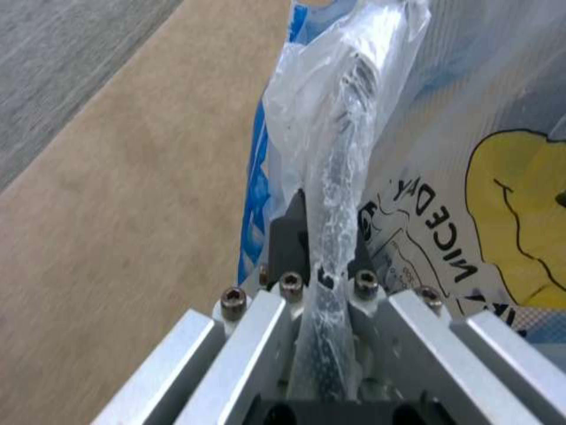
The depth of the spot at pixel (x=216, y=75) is 21 in.
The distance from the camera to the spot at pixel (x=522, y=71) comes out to 6 in.
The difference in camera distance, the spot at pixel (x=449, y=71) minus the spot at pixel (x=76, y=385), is -6 in.
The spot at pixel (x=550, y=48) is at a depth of 6 in.
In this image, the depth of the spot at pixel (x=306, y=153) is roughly 5 in.
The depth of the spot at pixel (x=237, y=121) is 20 in.
